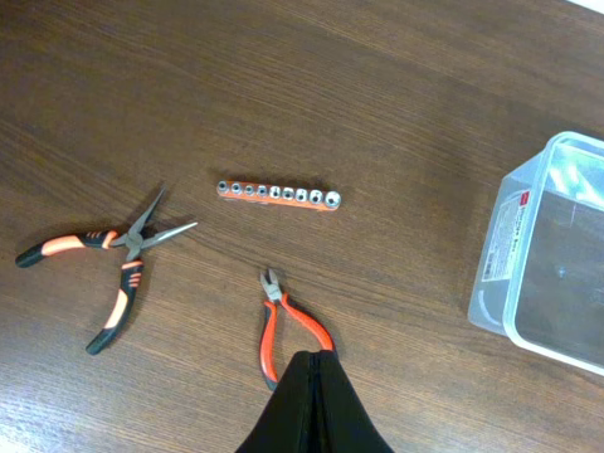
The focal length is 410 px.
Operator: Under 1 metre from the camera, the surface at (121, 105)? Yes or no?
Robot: yes
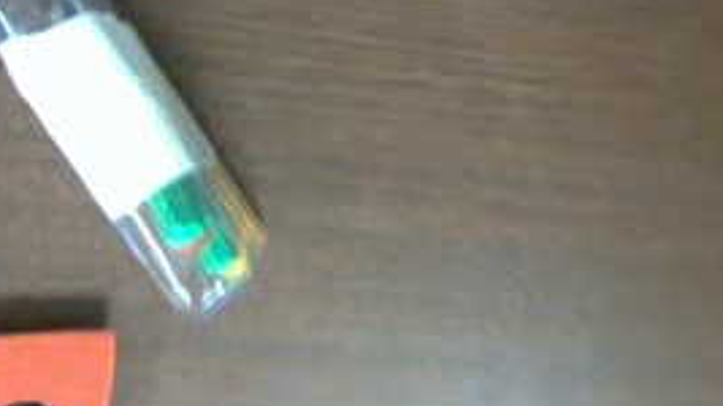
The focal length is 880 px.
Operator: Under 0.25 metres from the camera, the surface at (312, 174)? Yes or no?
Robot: no
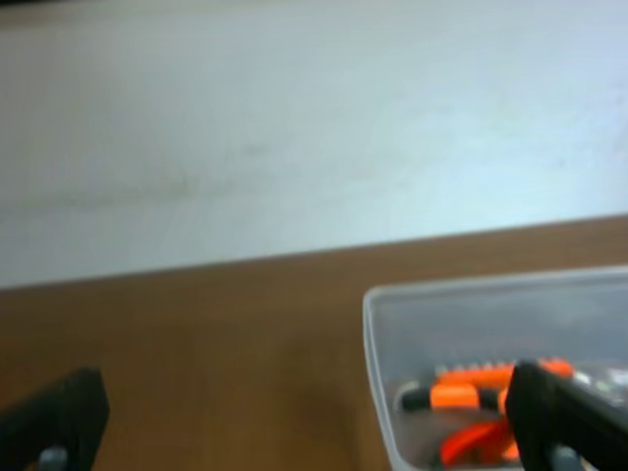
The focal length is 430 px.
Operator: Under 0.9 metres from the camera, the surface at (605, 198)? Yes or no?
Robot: yes
